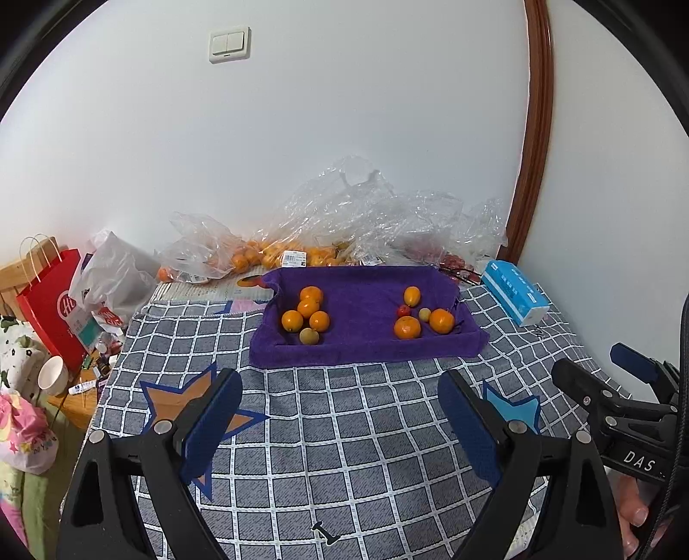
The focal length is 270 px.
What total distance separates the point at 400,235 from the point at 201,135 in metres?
0.489

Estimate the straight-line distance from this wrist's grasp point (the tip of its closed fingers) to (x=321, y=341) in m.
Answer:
0.276

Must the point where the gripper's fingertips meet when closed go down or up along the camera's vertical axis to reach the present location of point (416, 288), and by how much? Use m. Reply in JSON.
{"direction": "up", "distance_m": 0.055}

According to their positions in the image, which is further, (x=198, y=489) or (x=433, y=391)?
(x=433, y=391)

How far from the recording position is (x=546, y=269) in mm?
588

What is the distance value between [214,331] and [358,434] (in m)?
0.279

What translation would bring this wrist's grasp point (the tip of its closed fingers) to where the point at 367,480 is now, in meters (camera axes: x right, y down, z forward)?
(0.029, 0.159, 0.105)

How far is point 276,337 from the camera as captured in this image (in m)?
0.358

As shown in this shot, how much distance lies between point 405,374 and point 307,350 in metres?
0.144

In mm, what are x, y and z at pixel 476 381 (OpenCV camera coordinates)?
(204, 123, 346)

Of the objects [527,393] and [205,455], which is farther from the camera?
[527,393]

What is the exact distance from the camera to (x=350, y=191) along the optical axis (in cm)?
51.2

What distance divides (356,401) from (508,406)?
228 mm

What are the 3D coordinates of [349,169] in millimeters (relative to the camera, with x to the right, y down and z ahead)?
(22, -296, 551)

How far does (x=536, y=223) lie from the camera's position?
602mm

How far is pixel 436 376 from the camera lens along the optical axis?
1.189ft

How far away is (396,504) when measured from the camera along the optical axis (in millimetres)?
215

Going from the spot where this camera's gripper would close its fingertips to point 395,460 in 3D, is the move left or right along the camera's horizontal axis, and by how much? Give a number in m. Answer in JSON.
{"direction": "right", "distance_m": 0.062}

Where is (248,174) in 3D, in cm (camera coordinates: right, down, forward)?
(-20.5, -27.9, 52.0)

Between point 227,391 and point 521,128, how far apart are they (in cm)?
87.2

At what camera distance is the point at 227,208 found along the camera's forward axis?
21.96 inches

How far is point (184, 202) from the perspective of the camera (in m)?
0.524

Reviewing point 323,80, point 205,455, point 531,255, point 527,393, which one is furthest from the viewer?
point 531,255

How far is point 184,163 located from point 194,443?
620 mm

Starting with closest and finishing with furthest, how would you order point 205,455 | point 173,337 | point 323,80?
1. point 205,455
2. point 173,337
3. point 323,80

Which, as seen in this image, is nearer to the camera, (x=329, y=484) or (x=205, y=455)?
(x=205, y=455)

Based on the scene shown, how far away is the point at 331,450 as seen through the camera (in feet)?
0.869
